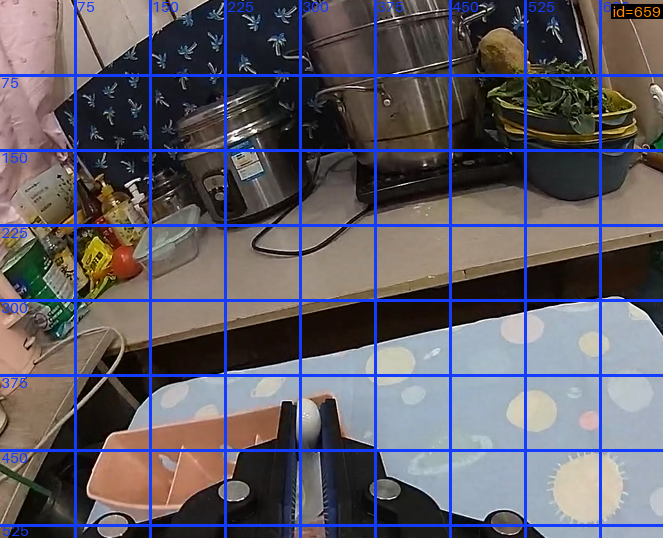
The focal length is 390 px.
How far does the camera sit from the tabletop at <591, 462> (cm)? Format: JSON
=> {"value_cm": 24}
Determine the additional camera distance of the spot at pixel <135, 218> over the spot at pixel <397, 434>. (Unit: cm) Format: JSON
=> {"value_cm": 61}
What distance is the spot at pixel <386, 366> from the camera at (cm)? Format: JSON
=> {"value_cm": 41}
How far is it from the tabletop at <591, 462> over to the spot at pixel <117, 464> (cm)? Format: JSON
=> {"value_cm": 38}
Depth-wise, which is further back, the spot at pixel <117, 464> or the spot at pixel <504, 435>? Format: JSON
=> {"value": "spot at pixel <504, 435>"}
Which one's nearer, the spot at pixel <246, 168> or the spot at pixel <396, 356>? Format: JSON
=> {"value": "spot at pixel <396, 356>"}
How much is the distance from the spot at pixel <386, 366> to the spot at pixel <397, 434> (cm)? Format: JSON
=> {"value_cm": 9}
